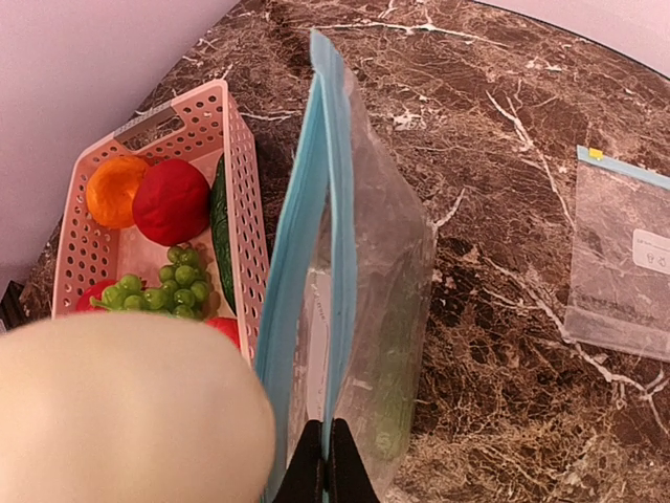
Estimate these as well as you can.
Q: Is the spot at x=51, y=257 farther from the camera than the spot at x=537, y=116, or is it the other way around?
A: The spot at x=51, y=257 is farther.
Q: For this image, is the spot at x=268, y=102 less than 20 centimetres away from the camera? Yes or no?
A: No
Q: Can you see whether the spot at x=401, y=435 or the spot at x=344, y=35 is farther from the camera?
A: The spot at x=344, y=35 is further away.
